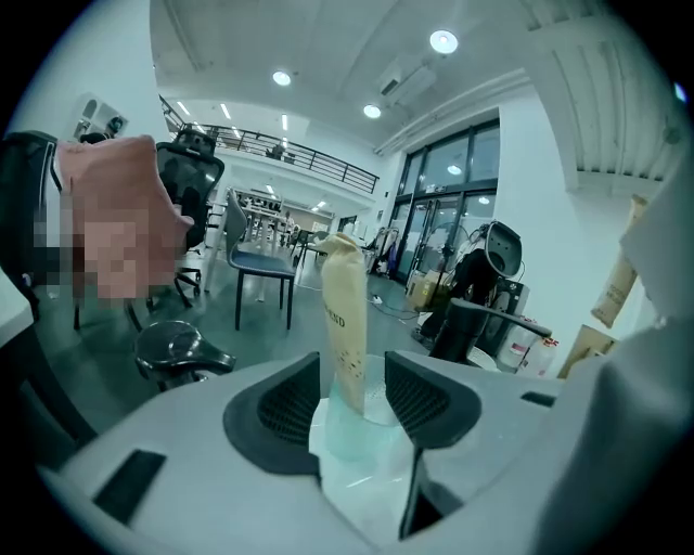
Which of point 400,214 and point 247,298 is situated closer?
point 247,298

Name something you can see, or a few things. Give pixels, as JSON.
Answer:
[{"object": "black faucet", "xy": [477, 324]}, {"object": "pale green cup", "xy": [357, 440]}, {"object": "tan paper wrapper", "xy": [343, 315]}]

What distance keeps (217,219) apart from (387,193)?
487.5cm

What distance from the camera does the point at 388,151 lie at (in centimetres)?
505.2

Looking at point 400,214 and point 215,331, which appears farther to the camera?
point 400,214

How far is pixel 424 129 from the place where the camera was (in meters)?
3.52

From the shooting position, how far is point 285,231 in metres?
5.45

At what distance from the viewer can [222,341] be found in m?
0.73

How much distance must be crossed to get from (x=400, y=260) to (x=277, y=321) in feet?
13.13

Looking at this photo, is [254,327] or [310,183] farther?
[310,183]

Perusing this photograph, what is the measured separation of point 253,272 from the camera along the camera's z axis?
827 mm

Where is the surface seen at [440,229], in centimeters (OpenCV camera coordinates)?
(209.7, -104.2, 340.9)

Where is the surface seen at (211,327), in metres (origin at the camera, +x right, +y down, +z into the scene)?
(-0.831, 0.324, 0.790)

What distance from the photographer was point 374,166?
18.359 ft

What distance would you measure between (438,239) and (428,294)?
1.63 m

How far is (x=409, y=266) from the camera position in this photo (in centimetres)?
418.6

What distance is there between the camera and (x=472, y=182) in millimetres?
2662

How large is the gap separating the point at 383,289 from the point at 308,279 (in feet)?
4.78
